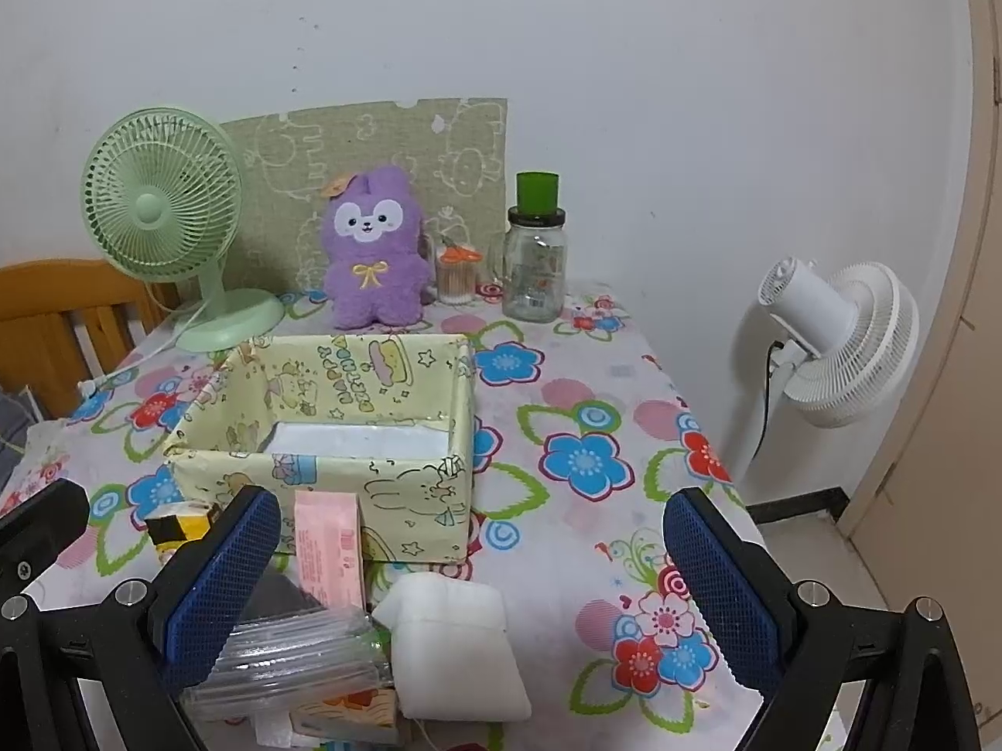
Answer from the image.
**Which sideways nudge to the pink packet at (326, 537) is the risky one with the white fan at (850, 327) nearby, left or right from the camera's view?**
right

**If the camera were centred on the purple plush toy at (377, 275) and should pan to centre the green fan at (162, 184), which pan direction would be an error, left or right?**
right

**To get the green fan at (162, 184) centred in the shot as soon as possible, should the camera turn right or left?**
left

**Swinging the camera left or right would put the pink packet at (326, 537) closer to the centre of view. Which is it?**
left

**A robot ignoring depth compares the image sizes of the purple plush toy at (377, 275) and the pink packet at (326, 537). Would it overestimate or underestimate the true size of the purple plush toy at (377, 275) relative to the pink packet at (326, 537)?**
underestimate

